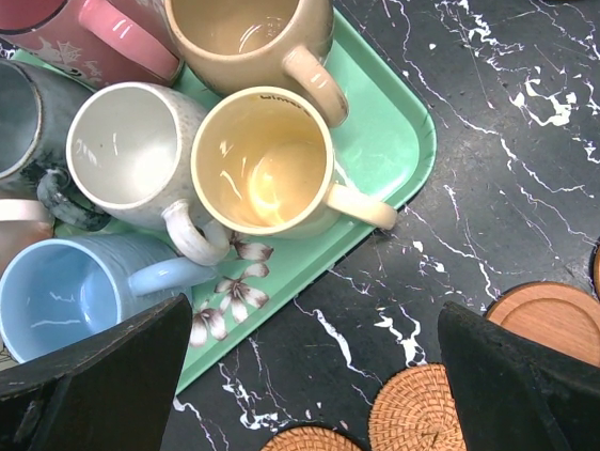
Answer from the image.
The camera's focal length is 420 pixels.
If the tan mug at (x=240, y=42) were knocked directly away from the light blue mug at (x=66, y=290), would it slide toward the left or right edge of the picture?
right
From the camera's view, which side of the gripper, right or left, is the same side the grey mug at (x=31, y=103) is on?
left
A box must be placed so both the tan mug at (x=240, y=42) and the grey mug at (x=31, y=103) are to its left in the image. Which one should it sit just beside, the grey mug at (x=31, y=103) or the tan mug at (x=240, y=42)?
the tan mug
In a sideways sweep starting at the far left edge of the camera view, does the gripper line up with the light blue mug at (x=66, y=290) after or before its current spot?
before
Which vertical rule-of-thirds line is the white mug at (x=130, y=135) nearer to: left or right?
left
